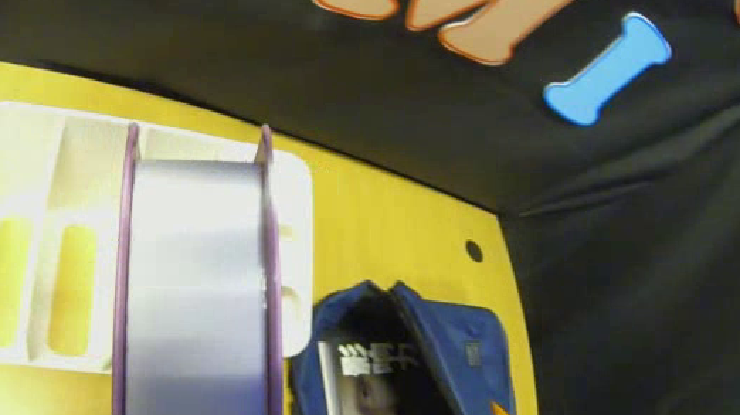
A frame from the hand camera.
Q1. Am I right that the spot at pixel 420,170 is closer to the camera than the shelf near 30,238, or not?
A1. No

